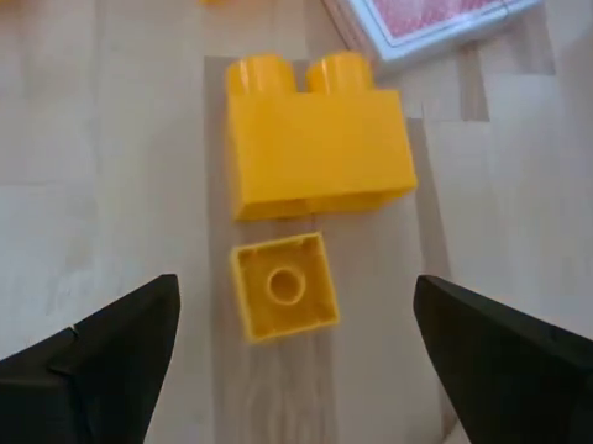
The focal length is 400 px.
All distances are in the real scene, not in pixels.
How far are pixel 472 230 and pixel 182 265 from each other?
0.13 m

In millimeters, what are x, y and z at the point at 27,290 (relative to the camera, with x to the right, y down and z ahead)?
(-97, 25, 137)

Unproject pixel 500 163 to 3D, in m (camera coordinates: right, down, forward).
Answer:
(0.097, -0.028, 0.198)

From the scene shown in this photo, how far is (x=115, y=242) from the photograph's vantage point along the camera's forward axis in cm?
14.7

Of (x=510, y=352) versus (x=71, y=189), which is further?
(x=71, y=189)

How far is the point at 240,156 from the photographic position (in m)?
0.13

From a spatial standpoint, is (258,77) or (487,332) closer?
(487,332)

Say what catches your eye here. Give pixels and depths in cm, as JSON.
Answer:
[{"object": "small yellow brick", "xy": [285, 287], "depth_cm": 14.2}]

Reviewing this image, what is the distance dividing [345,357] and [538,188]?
0.13 m

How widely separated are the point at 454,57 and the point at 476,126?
37mm

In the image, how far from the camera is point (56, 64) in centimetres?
15.4

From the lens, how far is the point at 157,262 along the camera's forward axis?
150 millimetres

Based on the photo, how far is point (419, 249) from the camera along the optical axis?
17.9cm

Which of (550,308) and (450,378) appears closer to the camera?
(450,378)

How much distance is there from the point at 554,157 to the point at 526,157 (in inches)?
0.62

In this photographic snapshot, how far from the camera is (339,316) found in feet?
0.54

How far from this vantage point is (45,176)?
14.5 cm

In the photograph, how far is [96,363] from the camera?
0.200ft
